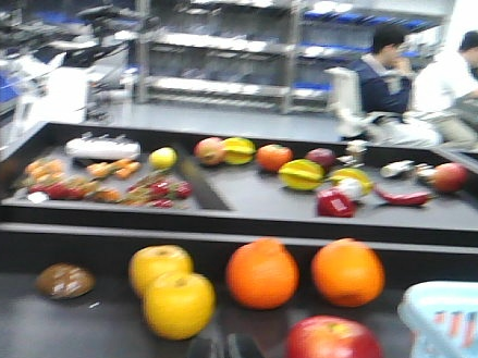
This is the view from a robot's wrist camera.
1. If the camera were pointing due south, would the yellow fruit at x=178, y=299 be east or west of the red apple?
east
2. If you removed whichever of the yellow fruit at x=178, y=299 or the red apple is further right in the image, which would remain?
the yellow fruit
